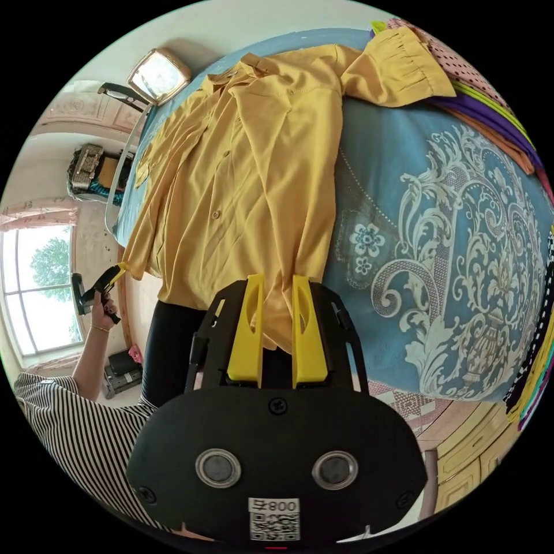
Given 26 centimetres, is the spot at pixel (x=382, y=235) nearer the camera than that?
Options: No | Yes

Yes

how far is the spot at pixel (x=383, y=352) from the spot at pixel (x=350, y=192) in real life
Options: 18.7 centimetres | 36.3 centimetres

18.7 centimetres

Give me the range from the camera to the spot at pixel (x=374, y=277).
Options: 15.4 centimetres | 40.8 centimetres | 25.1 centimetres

15.4 centimetres

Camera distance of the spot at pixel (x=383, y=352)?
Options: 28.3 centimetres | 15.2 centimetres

15.2 centimetres

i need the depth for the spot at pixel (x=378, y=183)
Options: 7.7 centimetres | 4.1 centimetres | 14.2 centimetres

14.2 centimetres

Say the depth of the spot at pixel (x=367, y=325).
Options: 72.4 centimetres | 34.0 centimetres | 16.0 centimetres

16.0 centimetres

